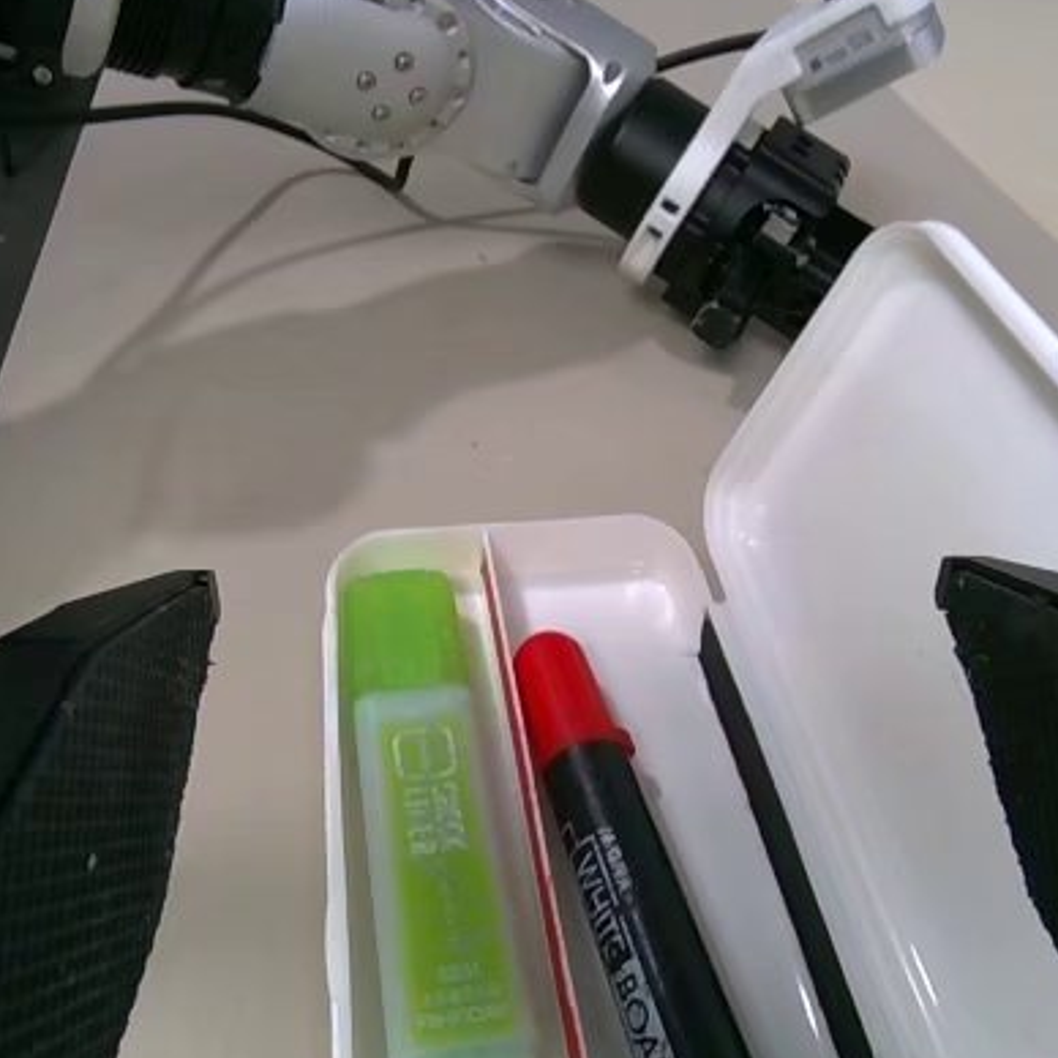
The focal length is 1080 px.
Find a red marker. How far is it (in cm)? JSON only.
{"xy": [685, 1043], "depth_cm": 16.9}
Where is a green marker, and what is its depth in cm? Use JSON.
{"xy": [462, 1037], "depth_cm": 17.0}
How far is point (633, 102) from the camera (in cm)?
32.8
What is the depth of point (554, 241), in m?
0.410
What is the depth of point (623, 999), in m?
0.179
